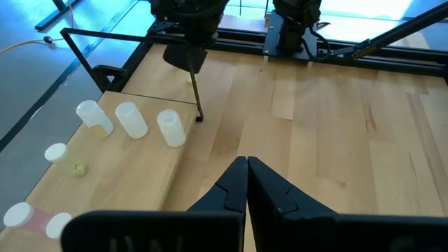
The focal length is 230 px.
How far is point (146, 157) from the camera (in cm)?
36.1
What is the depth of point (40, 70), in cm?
189.1
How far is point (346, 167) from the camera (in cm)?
39.1
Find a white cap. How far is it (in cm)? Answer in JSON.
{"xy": [17, 216], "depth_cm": 25.4}
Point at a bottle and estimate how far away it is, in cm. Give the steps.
Position in the image: (92, 115)
Edges: (81, 102), (108, 134)
Size in pixels = √((108 − 81)² + (134 − 102)²) = 42 px
True size ≈ 6.6 cm
Distance from the camera = focal length × true size / size in pixels = 230 × 6.6 / 42 = 36.1 cm
